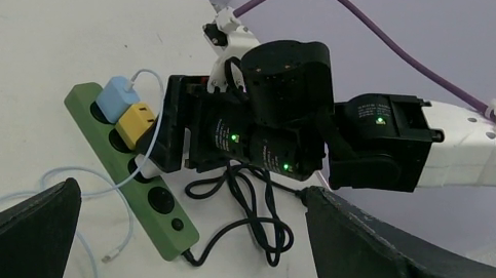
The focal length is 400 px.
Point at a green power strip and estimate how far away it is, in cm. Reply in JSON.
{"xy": [172, 232], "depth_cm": 47.2}
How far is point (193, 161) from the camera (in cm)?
41.8
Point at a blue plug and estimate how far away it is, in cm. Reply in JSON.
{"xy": [114, 101], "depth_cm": 48.9}
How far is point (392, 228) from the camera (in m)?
0.100
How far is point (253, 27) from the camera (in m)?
0.994
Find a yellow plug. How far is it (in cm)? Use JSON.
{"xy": [138, 119], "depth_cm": 47.6}
